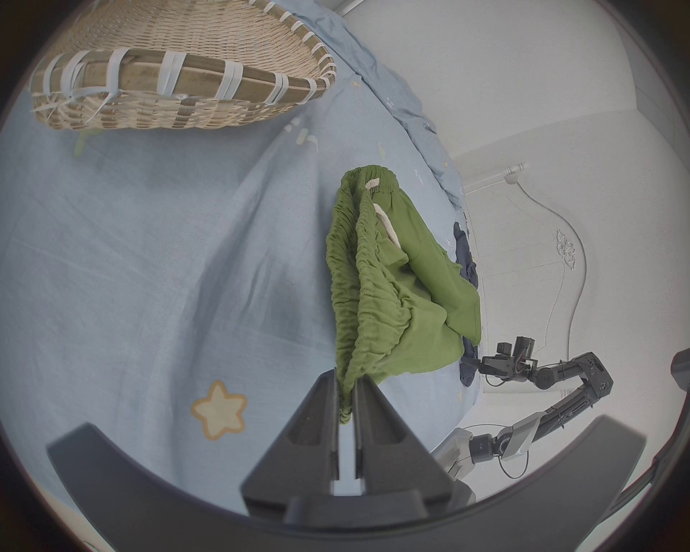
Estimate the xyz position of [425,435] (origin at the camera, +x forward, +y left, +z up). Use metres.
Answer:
(0.260, -0.148, -0.293)

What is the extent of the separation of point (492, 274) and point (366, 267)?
44.15 inches

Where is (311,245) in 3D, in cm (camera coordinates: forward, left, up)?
(16.1, 3.0, 2.7)

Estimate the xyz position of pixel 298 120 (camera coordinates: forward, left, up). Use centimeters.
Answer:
(17.0, 5.2, 17.7)

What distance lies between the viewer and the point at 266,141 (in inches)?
5.43

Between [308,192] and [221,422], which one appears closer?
[221,422]

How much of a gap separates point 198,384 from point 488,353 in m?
1.09

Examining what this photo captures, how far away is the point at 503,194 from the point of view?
0.95 metres

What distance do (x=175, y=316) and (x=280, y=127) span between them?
189 mm

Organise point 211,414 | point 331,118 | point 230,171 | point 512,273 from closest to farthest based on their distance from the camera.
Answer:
point 211,414 < point 230,171 < point 331,118 < point 512,273

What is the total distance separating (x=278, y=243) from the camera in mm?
138

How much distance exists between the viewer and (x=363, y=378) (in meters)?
0.08

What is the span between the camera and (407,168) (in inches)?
16.58

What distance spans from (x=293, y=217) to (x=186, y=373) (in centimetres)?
13.6

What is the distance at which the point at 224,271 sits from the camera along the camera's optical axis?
0.346 feet

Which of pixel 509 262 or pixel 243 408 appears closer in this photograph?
pixel 243 408

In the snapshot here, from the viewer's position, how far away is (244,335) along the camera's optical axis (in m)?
0.11

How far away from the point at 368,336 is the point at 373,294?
0.02 m

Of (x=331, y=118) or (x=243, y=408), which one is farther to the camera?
(x=331, y=118)

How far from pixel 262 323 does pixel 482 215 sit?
1.40 meters

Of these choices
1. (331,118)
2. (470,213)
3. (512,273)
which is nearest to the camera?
(331,118)

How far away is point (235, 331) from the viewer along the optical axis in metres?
0.10

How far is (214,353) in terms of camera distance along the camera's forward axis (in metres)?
0.09
